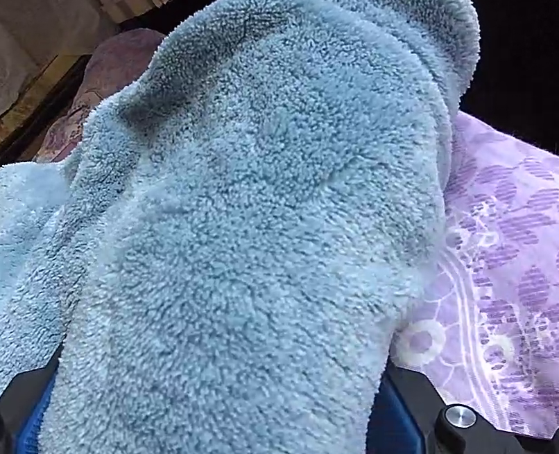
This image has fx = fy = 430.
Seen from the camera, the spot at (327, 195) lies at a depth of 8.7 cm.
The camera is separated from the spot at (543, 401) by 7.8 cm.
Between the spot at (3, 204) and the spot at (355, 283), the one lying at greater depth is the spot at (3, 204).
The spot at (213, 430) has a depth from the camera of 6.6 cm.
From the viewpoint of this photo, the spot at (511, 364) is 8.8 cm away.
